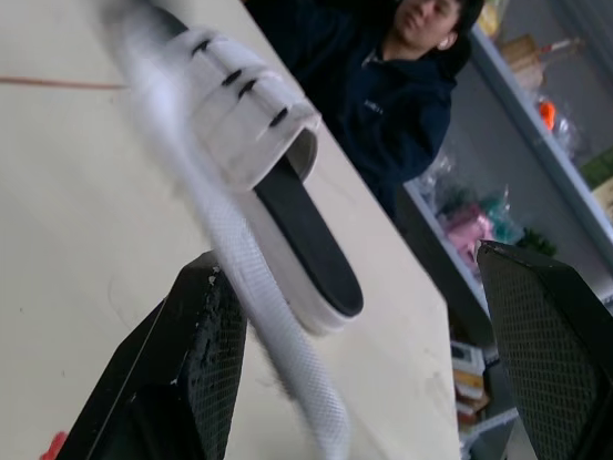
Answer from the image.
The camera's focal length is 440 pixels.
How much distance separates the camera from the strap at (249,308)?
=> 8.4 cm or so.
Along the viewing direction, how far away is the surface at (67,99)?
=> That's 20.5 cm.
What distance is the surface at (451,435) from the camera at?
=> Its depth is about 40.4 cm.
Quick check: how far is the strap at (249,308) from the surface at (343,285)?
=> Just about 21.8 cm.
